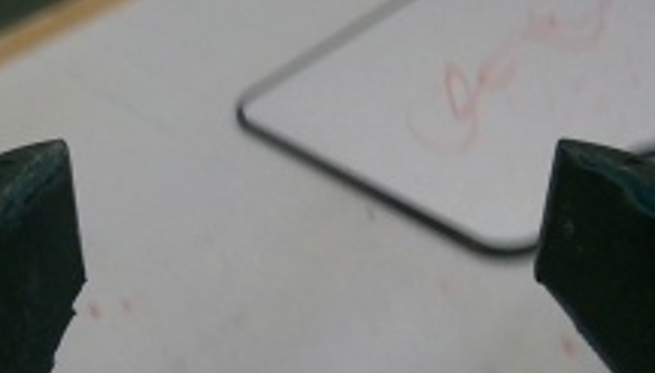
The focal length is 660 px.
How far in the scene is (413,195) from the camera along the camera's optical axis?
0.797ft

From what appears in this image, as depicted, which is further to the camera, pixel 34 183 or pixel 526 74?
pixel 526 74

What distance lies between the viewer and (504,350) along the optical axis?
0.192 metres

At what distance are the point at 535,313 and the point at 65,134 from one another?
0.776ft

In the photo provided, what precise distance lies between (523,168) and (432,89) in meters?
0.065

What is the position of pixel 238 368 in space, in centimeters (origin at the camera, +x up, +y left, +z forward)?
(-5.6, 2.8, 19.8)

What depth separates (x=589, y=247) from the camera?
0.098 meters

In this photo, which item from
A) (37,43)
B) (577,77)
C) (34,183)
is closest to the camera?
(34,183)

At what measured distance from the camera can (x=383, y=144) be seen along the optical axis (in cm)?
27.0

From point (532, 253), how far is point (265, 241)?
9.2 centimetres

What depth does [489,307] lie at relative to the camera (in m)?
0.204

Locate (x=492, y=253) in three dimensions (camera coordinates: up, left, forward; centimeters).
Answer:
(-2.2, -5.4, 22.0)

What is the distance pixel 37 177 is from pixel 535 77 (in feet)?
0.789

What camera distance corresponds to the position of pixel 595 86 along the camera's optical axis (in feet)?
0.909

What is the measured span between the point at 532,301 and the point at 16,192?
0.531 feet

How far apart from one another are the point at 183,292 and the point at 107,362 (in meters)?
0.035

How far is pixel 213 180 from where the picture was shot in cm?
27.3

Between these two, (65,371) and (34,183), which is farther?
(65,371)

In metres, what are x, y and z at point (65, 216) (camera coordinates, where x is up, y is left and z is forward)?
(-0.005, 0.041, 0.098)

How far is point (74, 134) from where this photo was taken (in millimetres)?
319

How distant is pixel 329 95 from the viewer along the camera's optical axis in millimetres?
305

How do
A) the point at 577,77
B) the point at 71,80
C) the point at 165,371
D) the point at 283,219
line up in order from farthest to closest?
the point at 71,80
the point at 577,77
the point at 283,219
the point at 165,371

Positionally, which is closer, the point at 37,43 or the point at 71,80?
the point at 71,80
